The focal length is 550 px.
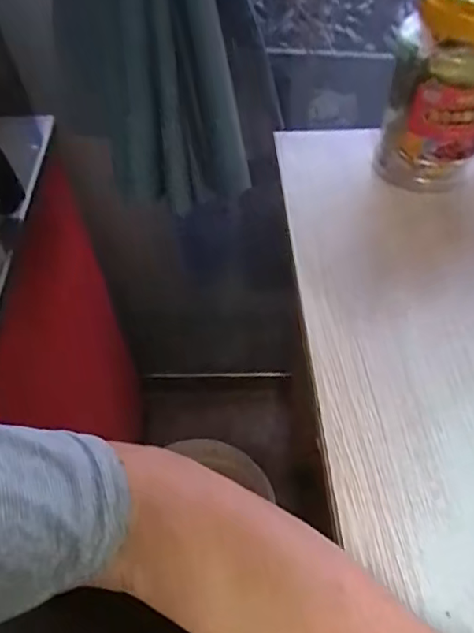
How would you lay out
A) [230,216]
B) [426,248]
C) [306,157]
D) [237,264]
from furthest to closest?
[237,264] > [230,216] > [306,157] > [426,248]

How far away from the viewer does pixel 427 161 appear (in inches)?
21.71

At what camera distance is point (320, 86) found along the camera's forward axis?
3.750 feet

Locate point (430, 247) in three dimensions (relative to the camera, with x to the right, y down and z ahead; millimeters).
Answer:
(182, -64, 515)

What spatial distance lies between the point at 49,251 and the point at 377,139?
0.634 metres

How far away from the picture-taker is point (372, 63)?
110.6cm

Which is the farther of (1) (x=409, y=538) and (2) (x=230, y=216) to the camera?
(2) (x=230, y=216)

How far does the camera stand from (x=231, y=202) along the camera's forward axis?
86.9 centimetres

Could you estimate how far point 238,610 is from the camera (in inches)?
10.58

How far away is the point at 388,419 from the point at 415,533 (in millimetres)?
89

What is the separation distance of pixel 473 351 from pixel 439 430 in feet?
0.267

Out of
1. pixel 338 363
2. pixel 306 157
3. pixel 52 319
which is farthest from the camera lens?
pixel 52 319

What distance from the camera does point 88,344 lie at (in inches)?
47.01

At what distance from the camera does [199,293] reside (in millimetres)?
1095

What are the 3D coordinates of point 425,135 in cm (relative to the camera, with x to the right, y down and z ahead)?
(17.9, -16.8, 53.1)

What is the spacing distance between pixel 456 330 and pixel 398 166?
20.2 cm

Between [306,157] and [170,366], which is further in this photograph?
[170,366]

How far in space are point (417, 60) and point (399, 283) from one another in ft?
0.628

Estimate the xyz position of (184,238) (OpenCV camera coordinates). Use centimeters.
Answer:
(-8.3, -12.4, 96.1)

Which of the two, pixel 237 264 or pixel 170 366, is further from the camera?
pixel 170 366

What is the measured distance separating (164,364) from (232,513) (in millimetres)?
969

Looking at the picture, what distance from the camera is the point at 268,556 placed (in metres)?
0.271

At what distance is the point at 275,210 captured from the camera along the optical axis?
0.892 metres
